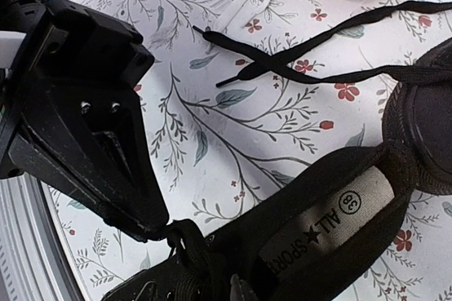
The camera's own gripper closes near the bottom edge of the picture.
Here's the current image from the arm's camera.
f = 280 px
If I want the fingers aimed exactly at the dark shoe near (418, 109), how do I shift them without going forward? (in millimetres)
Right 111 mm and up 61 mm.
The gripper needs to line up with the printed insole; what side-to-side move does that take? (in millimetres)
Right 70 mm.
Distance from the jaw tips to the dark shoe near (418, 109) along the approach axis? (in millimetres)
41 mm.
How far is the printed insole beyond where the jaws currently end, along the gripper axis? (in millimetres)
45 mm.
